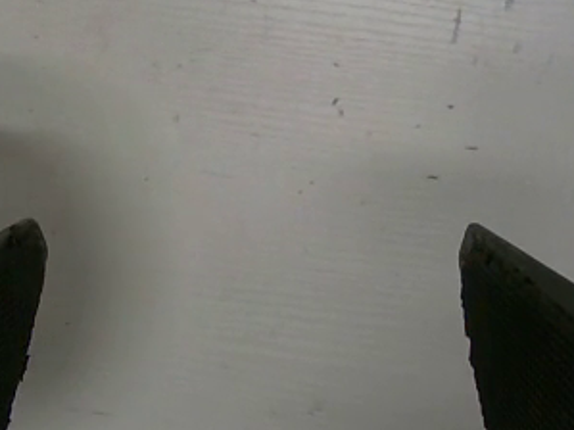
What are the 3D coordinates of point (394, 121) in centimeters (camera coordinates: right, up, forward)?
(5.0, 4.4, 35.0)

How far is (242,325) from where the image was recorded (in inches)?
14.89

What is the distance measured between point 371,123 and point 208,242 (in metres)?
0.10

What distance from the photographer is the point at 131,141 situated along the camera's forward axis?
38.2 cm

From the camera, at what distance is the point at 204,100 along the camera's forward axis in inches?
14.59

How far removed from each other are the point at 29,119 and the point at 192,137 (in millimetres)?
92

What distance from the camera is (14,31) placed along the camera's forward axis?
391 mm

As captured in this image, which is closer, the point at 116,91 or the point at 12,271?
the point at 12,271

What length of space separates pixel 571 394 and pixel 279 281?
27.9cm

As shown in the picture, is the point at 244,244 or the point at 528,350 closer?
the point at 528,350

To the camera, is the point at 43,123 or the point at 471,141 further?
the point at 43,123

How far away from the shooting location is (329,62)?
0.35m

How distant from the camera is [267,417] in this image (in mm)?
380

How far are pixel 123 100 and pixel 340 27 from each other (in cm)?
11.7

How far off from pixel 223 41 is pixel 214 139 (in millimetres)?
48

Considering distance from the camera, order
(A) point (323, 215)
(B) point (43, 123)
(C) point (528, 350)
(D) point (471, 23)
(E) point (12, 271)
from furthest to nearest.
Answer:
(B) point (43, 123)
(A) point (323, 215)
(D) point (471, 23)
(E) point (12, 271)
(C) point (528, 350)

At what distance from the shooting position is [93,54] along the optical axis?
1.252 feet

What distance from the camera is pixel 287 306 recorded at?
1.220 ft

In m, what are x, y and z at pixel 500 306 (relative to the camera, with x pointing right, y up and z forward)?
(0.035, -0.015, 0.124)

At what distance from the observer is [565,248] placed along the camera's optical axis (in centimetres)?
33.9

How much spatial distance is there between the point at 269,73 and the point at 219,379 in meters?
0.15

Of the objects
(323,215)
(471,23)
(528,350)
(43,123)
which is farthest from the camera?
(43,123)

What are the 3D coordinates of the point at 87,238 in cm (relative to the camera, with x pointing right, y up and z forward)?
(-10.4, -1.2, 39.3)
